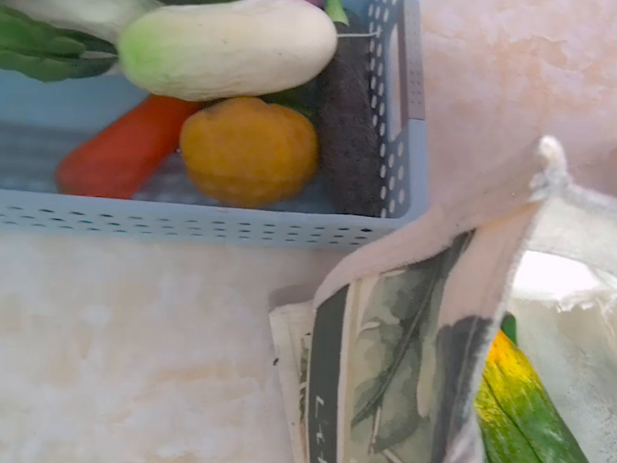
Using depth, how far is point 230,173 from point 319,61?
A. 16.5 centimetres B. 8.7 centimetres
B.
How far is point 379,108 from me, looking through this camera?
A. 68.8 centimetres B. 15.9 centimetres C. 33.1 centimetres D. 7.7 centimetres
C.
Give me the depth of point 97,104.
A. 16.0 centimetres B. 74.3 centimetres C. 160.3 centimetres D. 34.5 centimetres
D.
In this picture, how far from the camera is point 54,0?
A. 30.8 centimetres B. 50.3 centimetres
A.
